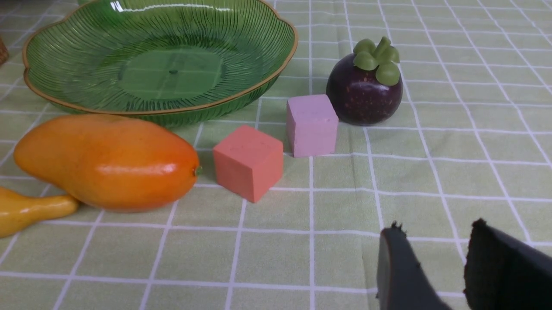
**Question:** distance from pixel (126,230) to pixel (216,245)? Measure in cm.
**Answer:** It comes to 6.3 centimeters.

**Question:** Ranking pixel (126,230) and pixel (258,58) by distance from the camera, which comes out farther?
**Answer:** That's pixel (258,58).

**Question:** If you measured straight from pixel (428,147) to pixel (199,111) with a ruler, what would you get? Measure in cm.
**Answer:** It comes to 18.8 centimeters.

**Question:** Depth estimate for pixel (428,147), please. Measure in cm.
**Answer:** Pixel (428,147) sits about 32.2 centimeters away.

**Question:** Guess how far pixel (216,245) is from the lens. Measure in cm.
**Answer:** 25.3 centimeters or so.

